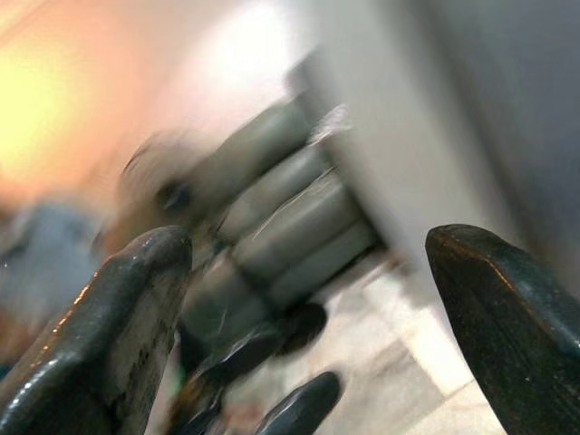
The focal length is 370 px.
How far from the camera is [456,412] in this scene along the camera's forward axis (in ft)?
2.80

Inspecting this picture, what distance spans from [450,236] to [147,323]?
6.9 cm

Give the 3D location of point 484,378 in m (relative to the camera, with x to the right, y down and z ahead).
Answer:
(0.040, 0.035, 0.077)

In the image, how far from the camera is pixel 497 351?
7.1cm

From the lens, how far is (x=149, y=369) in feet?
0.24

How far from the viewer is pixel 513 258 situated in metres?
0.07

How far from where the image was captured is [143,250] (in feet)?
0.25

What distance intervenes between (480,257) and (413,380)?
0.97 metres

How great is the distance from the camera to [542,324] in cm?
5.9

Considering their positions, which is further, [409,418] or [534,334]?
[409,418]

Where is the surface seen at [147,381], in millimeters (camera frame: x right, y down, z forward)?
(-28, 33, 73)

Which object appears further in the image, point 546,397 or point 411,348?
point 411,348

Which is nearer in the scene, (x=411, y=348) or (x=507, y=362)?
(x=507, y=362)

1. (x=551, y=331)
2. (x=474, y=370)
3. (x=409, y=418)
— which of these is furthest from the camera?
(x=409, y=418)

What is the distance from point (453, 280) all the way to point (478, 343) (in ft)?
0.05

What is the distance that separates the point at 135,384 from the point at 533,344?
70mm

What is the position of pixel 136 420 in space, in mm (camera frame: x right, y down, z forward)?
(-30, 40, 71)

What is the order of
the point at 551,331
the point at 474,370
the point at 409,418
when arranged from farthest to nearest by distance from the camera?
the point at 409,418 → the point at 474,370 → the point at 551,331

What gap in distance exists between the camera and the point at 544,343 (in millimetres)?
59

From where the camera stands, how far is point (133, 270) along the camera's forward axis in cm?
7.0

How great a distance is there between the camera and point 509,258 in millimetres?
70
